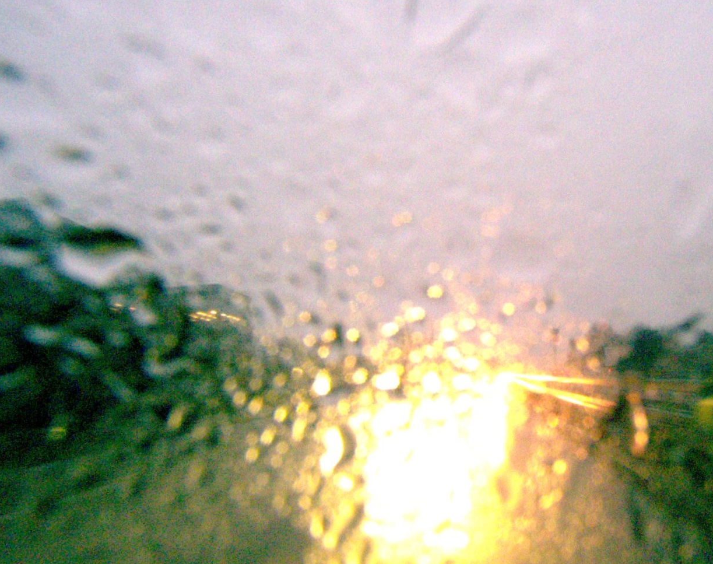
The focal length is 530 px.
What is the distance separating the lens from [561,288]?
23.1m

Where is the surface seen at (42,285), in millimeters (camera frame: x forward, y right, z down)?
(33363, -16270, 598)

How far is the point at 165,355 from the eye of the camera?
164 feet

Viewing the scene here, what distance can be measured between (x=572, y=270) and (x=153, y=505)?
2009cm

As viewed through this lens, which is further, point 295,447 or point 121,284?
point 121,284

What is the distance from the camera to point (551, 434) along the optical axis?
41.6ft

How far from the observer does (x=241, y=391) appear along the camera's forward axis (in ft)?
194

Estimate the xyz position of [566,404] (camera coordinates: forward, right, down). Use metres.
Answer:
(20.13, 8.68, 4.89)

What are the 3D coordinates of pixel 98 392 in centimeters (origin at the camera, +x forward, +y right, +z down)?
(3644, -1545, 716)

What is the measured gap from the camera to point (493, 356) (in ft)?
78.4

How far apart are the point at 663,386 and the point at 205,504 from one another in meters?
7.96

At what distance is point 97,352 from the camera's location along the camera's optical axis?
3722 cm

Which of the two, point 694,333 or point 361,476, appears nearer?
point 361,476

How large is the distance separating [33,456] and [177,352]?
1370 inches

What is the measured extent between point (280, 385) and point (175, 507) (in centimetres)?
7581

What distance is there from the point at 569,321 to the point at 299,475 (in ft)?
57.0

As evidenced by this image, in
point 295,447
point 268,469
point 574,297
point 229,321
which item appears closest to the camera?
point 268,469

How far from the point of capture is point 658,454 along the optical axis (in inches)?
317

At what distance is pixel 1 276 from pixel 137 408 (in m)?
13.0

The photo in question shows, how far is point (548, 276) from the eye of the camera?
916 inches

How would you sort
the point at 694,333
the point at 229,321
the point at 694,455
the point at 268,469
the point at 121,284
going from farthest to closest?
1. the point at 229,321
2. the point at 121,284
3. the point at 694,333
4. the point at 268,469
5. the point at 694,455

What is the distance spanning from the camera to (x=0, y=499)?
928 centimetres

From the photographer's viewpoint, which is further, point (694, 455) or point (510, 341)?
point (510, 341)
